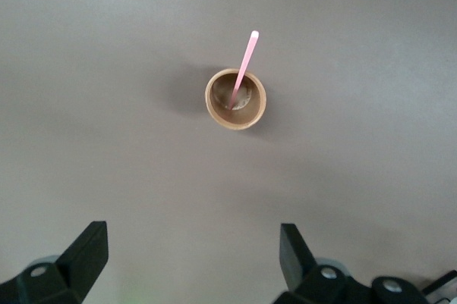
Dragging both straight at the camera, does the cup near (225, 117) reach it after the thin pink chopstick near (255, 34)?
(a) no (b) yes
Answer:
(b) yes
Reading the image from its top edge downward, does the cup near (225, 117) come after the thin pink chopstick near (255, 34)?
(a) no (b) yes
Answer:
(b) yes
